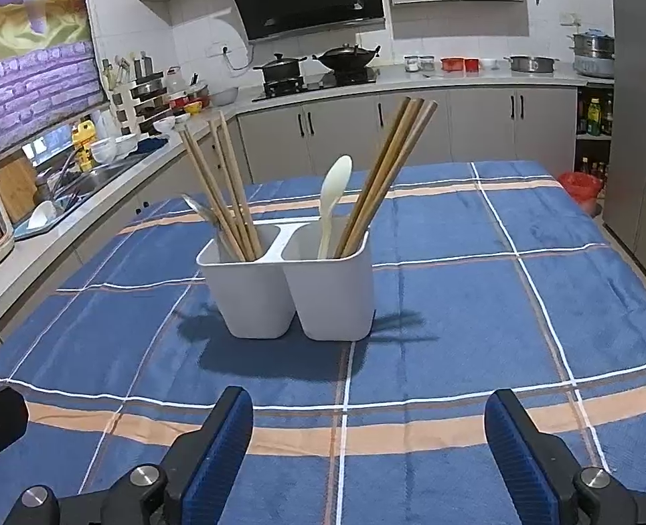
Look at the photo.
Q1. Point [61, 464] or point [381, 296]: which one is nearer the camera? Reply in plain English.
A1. Looks like point [61, 464].

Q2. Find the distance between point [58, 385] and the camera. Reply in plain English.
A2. Looks like 15.0 inches.

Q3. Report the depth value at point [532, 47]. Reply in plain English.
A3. Around 85.9 inches.

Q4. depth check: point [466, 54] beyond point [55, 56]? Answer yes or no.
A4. Yes

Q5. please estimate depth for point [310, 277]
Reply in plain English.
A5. Roughly 13.1 inches from the viewpoint.

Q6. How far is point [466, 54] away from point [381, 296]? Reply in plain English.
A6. About 97.9 inches.

